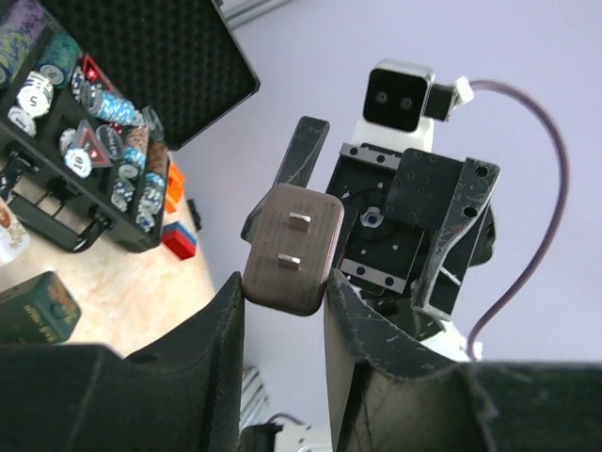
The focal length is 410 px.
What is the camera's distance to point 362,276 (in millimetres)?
274

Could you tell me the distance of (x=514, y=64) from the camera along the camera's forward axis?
2.500 ft

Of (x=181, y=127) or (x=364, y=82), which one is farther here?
(x=364, y=82)

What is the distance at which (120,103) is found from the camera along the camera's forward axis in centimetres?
58.5

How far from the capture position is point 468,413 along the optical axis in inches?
1.47

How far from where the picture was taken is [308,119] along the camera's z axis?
0.949 feet

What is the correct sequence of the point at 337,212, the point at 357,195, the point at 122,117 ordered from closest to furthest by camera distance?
the point at 337,212, the point at 357,195, the point at 122,117

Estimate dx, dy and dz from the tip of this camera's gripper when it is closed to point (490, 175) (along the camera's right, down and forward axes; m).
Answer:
(0.120, -0.050, 0.101)

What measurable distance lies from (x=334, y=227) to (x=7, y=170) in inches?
17.31

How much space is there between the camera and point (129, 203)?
23.03 inches

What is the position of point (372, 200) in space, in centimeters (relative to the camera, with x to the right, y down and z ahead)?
(5.1, -1.9, 29.3)

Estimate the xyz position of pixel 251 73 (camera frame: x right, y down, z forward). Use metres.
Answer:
(-0.088, -0.269, 0.715)

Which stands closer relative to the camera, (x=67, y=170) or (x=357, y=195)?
(x=357, y=195)

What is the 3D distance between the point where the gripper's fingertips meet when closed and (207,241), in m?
0.784

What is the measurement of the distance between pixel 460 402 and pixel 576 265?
0.887 m

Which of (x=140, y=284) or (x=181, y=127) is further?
(x=181, y=127)

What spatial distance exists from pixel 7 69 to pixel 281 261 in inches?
18.30

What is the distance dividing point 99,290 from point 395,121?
451 mm

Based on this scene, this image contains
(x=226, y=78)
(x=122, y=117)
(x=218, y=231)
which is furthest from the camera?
(x=218, y=231)

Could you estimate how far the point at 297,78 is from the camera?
2.740ft

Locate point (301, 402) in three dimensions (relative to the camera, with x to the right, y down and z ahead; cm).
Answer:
(0.0, 39.2, 90.1)

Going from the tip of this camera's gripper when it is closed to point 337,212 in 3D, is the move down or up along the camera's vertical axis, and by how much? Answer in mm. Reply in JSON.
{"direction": "up", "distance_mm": 24}

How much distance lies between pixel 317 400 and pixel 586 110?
2.548 feet

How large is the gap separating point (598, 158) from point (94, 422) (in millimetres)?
919

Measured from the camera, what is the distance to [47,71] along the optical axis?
19.53 inches

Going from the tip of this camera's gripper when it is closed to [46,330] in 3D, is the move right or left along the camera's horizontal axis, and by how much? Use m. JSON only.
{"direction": "left", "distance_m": 0.218}

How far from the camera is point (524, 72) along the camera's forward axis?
2.493 ft
